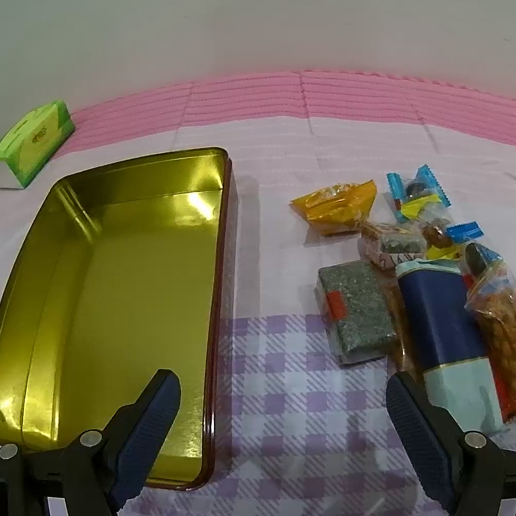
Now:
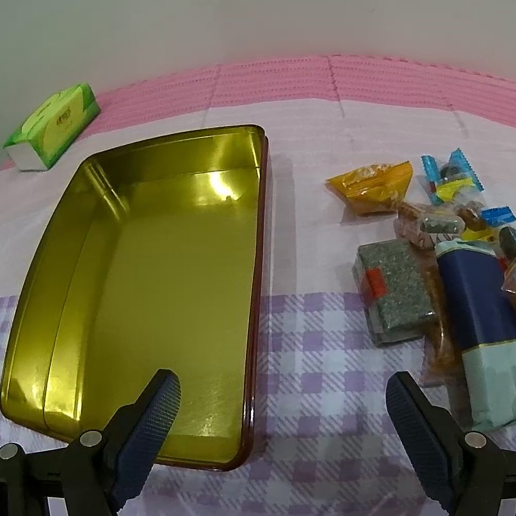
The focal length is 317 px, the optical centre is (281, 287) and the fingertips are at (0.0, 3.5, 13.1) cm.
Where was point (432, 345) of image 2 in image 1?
[395, 364]
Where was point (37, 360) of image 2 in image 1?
[14, 379]
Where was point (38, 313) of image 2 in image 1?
[15, 332]
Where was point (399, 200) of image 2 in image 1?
[362, 220]
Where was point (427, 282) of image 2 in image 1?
[388, 303]
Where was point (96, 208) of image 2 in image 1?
[68, 229]
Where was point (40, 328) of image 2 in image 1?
[17, 347]
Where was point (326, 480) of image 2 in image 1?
[290, 497]
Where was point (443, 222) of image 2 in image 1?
[405, 242]
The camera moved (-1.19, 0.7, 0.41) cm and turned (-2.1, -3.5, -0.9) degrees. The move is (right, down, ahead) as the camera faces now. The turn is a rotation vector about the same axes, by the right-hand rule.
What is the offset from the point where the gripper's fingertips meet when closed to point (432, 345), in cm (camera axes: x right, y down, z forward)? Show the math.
In image 1: (395, 364)
Lens distortion: too large to triangulate
Depth by eye ≈ 18.3 cm
Right of the camera ≈ 9.6 cm
Down from the camera ≈ 3.7 cm
From the fingertips = (right, down, depth) - fingertips = (9.6, 3.7, 18.3) - (0.0, 3.5, 13.1) = (9.6, 0.2, 5.2) cm
Between the fingers? no
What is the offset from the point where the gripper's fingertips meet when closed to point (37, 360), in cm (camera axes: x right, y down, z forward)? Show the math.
In image 1: (14, 379)
Lens distortion: too large to triangulate
Depth by eye ≈ 18.1 cm
Right of the camera ≈ -18.2 cm
Down from the camera ≈ 5.5 cm
From the fingertips = (right, down, depth) - fingertips = (-18.2, 5.5, 18.1) - (0.0, 3.5, 13.1) = (-18.2, 2.0, 5.0) cm
Between the fingers? no
